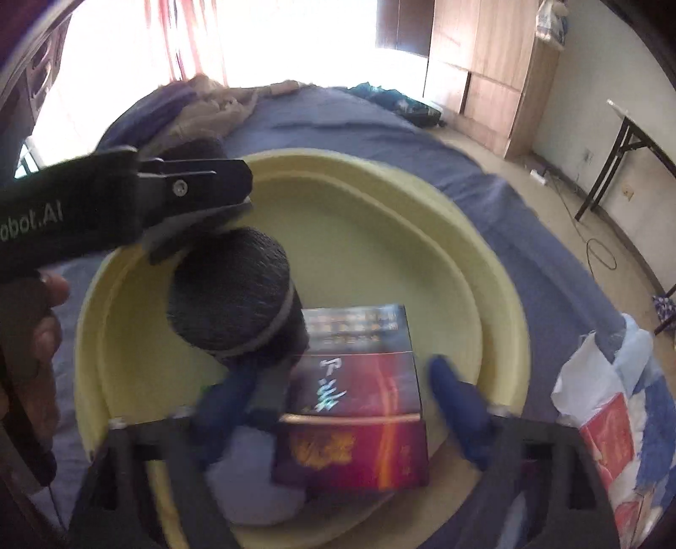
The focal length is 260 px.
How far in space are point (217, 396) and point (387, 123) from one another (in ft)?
1.062

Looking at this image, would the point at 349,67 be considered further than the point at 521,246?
Yes

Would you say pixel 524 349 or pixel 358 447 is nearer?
pixel 358 447

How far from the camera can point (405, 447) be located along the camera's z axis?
75mm

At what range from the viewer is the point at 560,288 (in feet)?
0.479

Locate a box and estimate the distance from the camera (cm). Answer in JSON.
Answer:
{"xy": [359, 405], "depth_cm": 8.7}

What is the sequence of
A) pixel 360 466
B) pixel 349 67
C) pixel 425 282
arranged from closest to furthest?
pixel 360 466 → pixel 425 282 → pixel 349 67

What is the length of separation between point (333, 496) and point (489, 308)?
119 mm

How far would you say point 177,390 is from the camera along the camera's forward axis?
4.87 inches

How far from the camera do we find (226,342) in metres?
0.074

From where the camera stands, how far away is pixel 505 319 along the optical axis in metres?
0.113

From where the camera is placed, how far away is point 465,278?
0.133 metres

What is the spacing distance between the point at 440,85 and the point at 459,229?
179.1cm

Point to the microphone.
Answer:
[236, 292]

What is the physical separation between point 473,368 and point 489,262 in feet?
0.196

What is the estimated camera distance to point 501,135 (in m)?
1.108

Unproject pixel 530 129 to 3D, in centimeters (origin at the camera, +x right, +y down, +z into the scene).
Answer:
(118.0, -99.7, 106.7)

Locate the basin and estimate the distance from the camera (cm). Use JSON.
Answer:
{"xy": [498, 296], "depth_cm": 12.0}

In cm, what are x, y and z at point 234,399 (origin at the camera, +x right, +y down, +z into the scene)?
(-3.6, 3.7, 7.5)

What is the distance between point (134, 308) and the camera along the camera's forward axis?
0.138 meters
